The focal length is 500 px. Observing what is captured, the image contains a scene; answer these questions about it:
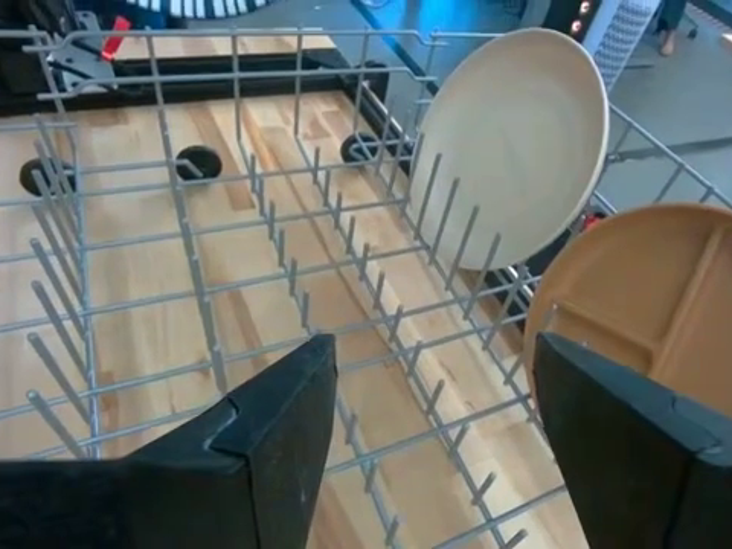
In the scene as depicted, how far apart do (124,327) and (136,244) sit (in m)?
0.091

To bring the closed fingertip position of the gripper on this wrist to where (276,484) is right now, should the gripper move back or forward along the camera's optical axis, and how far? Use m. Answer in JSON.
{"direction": "back", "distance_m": 0.038}

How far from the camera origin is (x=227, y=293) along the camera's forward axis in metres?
0.444

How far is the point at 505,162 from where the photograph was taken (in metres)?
0.419

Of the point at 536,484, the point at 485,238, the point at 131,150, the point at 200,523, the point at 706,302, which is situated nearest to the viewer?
the point at 200,523

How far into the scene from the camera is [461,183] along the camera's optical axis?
17.58 inches

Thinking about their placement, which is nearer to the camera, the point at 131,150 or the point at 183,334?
the point at 183,334

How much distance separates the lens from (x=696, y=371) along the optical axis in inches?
12.17

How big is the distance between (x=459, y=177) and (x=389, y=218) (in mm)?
110

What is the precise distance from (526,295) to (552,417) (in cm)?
39.3

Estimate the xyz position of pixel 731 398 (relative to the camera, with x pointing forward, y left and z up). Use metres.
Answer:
(0.290, -0.227, -0.077)

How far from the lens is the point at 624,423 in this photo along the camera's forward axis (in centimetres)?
6.8

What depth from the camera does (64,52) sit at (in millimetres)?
561

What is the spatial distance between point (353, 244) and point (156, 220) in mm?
188

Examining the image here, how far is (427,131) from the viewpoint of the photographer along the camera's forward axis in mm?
475

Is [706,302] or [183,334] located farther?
[183,334]

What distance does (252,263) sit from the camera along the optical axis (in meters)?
0.470

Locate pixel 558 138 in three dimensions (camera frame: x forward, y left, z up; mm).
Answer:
(385, -155, 110)

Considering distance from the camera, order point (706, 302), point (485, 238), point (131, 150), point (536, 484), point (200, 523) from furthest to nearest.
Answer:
point (131, 150) > point (485, 238) > point (536, 484) > point (706, 302) > point (200, 523)

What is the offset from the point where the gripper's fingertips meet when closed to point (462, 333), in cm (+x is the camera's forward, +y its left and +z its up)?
(32.7, -6.7, -3.4)

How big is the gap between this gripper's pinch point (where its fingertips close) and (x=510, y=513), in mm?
280

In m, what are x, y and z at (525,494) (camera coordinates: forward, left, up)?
(0.355, -0.117, -0.161)

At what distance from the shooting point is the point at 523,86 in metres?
0.414

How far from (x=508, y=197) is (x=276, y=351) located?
23.0cm

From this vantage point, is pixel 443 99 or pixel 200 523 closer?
pixel 200 523

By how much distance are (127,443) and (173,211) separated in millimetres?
233

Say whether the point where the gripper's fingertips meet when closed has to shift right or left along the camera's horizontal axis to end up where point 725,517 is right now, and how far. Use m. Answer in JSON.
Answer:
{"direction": "right", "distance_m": 0.019}
